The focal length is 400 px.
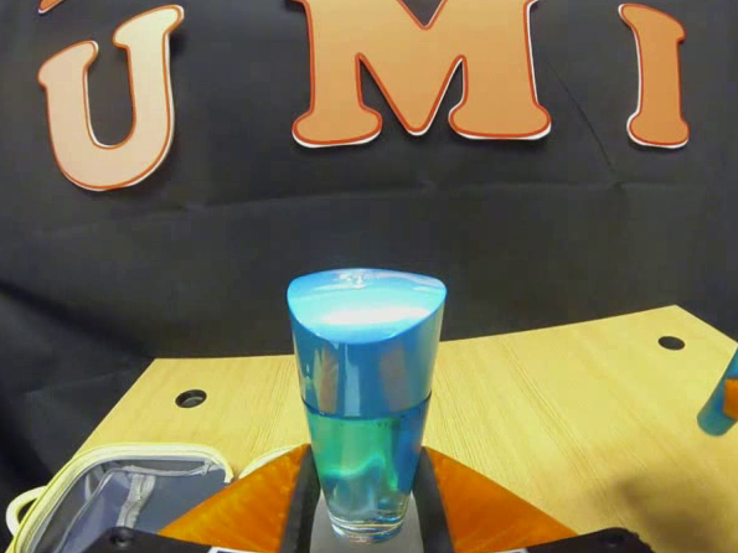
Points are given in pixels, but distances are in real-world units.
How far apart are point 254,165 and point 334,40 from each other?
23.5 centimetres

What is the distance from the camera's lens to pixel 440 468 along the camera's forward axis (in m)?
0.123

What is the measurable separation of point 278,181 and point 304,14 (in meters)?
0.288

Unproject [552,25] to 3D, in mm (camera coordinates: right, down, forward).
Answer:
(288, -448, 455)

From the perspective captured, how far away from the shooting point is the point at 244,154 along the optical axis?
1.724 ft

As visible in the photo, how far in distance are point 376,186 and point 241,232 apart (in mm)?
218

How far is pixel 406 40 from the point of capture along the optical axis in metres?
0.461

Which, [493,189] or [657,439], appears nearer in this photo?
[657,439]

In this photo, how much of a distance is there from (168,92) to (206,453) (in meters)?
0.554

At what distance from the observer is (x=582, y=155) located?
53.9cm

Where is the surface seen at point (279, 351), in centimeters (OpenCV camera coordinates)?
(-15.9, 15.2, 68.3)

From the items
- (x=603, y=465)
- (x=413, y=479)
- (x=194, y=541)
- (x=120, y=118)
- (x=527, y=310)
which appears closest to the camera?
(x=194, y=541)

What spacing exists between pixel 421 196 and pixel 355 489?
50.9cm

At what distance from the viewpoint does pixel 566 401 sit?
508mm

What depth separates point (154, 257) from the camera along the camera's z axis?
1.931 ft

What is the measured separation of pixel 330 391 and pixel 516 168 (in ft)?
1.851

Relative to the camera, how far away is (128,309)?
629mm

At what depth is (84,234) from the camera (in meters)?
0.558

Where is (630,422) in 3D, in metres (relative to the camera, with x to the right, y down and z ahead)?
(0.368, 0.231, 0.435)

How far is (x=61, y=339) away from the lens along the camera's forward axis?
24.59 inches

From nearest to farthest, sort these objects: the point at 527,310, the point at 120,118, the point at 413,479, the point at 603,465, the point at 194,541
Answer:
the point at 194,541 → the point at 413,479 → the point at 603,465 → the point at 120,118 → the point at 527,310

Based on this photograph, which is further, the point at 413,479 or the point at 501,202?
the point at 501,202

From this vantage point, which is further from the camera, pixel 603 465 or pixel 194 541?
pixel 603 465
